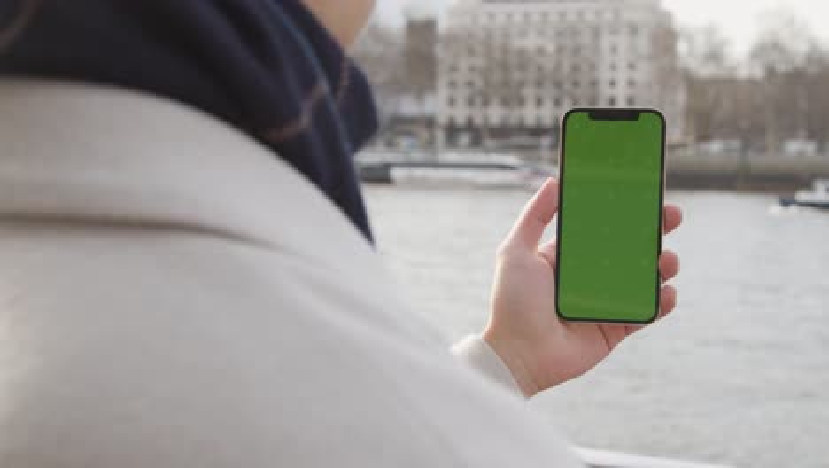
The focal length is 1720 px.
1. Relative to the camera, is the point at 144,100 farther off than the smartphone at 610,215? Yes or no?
no
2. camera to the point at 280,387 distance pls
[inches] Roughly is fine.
27 inches
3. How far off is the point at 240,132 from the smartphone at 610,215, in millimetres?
502 millimetres
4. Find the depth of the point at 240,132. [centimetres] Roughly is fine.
71 centimetres
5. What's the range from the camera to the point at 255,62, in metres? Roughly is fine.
0.71 metres
